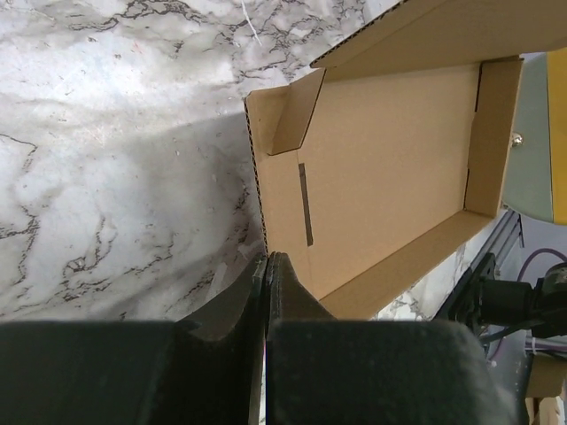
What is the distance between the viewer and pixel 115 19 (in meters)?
0.150

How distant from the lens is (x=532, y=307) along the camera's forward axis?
0.426 m

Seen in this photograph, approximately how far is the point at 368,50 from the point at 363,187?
0.308 ft

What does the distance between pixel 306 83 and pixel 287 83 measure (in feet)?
0.265

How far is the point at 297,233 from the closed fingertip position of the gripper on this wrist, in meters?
0.045

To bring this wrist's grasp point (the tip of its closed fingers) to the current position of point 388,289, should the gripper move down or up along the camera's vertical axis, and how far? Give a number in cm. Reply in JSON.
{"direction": "down", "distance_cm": 2.9}

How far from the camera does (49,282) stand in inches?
5.09

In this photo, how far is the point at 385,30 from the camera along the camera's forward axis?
4.93 inches

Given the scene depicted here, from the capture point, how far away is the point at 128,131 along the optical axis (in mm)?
153

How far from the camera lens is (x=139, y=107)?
0.513 feet

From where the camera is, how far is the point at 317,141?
18.8 cm

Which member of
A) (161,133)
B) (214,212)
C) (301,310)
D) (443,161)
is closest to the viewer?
(301,310)

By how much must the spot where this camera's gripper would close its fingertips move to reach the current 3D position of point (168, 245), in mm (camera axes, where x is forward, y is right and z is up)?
(15, -49, 5)

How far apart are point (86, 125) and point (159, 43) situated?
5.5 centimetres

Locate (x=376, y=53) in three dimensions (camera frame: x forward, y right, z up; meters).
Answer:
(0.153, 0.039, 0.072)

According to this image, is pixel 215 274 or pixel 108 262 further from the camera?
pixel 215 274

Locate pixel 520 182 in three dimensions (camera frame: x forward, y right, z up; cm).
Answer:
(45.9, 31.2, 4.6)

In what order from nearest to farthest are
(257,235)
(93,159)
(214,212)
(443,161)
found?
1. (93,159)
2. (214,212)
3. (257,235)
4. (443,161)

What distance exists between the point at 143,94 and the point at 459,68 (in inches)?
8.86

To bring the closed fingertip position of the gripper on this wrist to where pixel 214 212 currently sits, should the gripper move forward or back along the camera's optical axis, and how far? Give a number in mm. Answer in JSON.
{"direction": "forward", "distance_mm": 35}

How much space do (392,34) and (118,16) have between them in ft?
0.385

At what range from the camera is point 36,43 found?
129mm

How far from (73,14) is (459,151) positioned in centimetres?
27.8

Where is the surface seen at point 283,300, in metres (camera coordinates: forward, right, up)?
(0.091, -0.001, -0.022)

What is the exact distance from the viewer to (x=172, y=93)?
16.8 cm

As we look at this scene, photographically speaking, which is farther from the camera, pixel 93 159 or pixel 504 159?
pixel 504 159

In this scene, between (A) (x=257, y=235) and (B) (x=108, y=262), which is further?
(A) (x=257, y=235)
